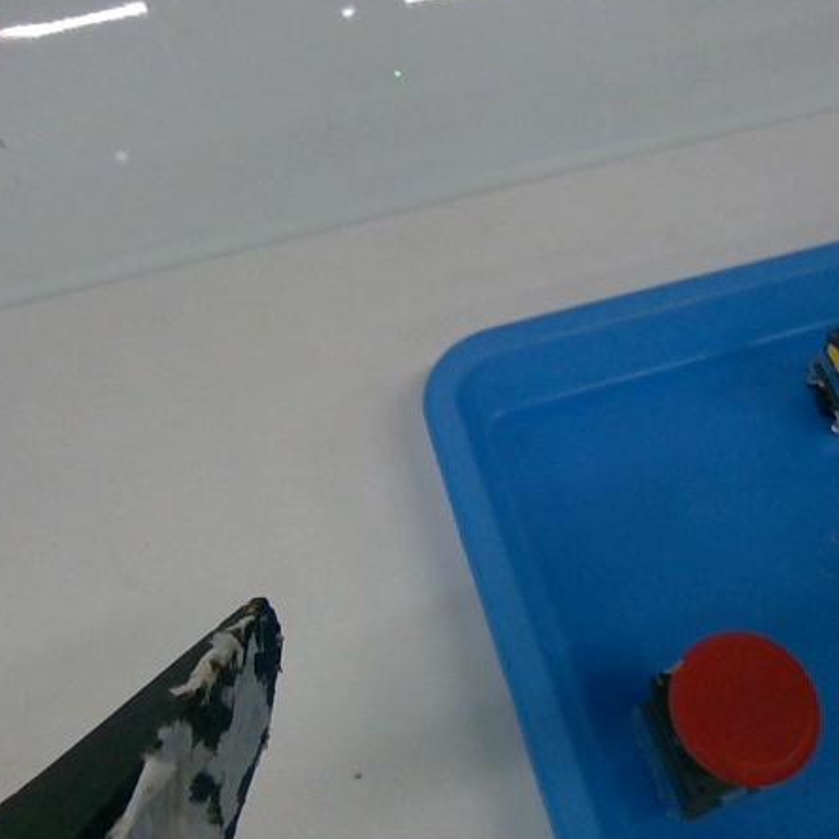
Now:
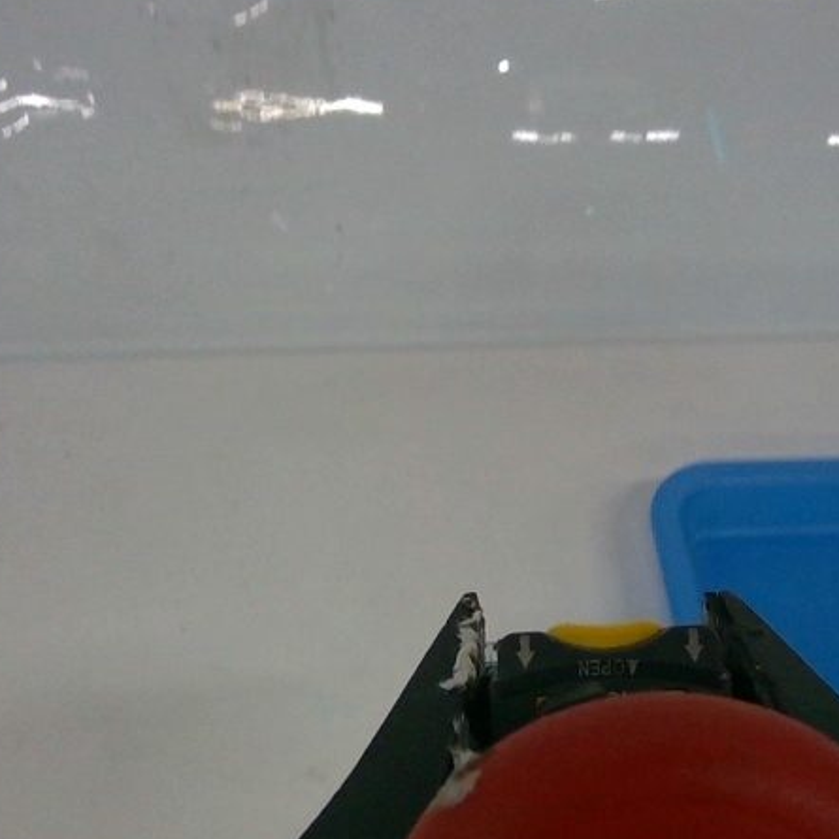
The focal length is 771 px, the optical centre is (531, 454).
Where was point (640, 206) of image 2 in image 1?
[363, 42]
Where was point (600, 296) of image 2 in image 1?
[353, 163]
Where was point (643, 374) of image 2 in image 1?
[421, 243]
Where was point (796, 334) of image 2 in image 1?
[590, 161]
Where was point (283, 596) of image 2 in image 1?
[22, 597]
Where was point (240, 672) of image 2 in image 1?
out of view
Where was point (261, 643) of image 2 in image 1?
[0, 659]
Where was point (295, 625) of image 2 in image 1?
[40, 627]
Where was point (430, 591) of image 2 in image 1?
[197, 549]
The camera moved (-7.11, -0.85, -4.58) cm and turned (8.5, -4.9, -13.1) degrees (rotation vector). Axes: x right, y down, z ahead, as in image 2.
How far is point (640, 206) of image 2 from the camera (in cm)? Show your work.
Match in image 1: (363, 42)
Lens distortion: small
Without the rotation = (363, 42) rotated by (-8.5, 4.9, 13.1) degrees = (517, 164)
Parallax in x = 517 − 640 = -123 px
Pixels from centre = 517 − 531 = -14 px
Depth = (focal length × move right − pixels from centre × move ahead) / parallax = (771 × (-7.11) − (-14) × (-4.58)) / (-123) = (-5481.81 − 64.12) / (-123) = -5545.93 / (-123) = 45.1 cm
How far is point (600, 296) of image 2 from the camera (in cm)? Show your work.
Match in image 1: (353, 163)
Lens distortion: small
Without the rotation = (353, 163) rotated by (-8.5, 4.9, 13.1) degrees = (481, 266)
Parallax in x = 481 − 600 = -119 px
Pixels from centre = 481 − 531 = -50 px
Depth = (focal length × move right − pixels from centre × move ahead) / parallax = (771 × (-7.11) − (-50) × (-4.58)) / (-119) = (-5481.81 − 229) / (-119) = -5710.81 / (-119) = 48.0 cm
